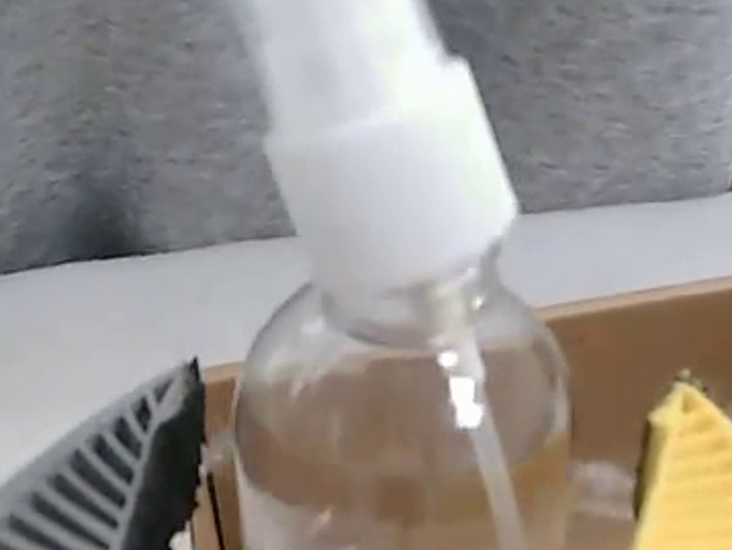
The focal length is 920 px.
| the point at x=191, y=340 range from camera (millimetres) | 261 |
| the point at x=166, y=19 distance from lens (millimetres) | 271 |
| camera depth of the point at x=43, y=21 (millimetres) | 269 |
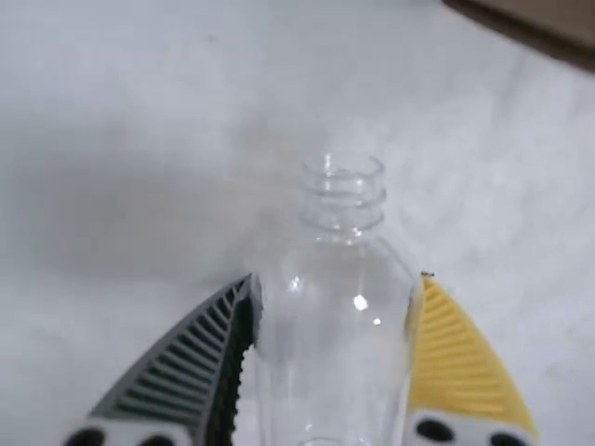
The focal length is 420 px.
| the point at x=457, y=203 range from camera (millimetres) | 118 |
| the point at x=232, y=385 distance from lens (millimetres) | 95 |
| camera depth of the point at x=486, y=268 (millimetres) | 134 |
